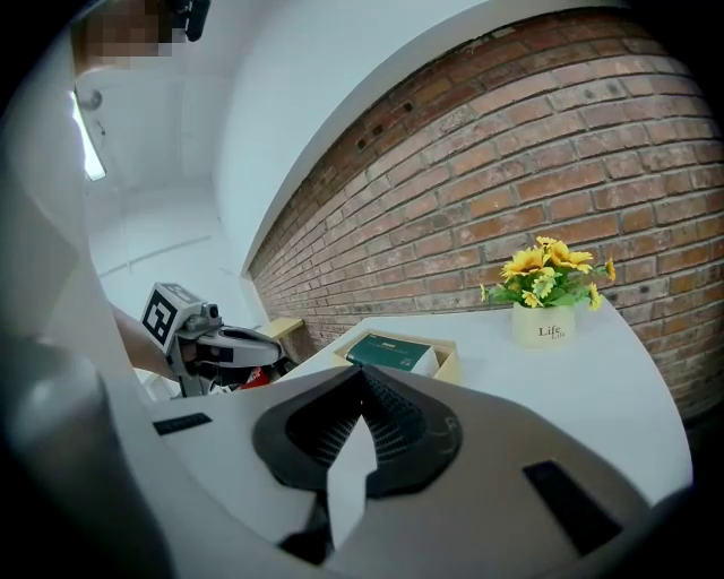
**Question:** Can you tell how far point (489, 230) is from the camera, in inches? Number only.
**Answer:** 13.9

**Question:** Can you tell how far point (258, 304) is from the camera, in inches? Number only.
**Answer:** 87.7

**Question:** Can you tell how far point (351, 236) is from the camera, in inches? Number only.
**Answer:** 26.4

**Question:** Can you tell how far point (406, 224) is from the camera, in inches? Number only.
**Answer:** 19.7

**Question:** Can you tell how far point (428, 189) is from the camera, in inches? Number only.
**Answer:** 16.5

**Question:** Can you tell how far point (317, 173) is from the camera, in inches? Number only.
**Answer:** 26.5

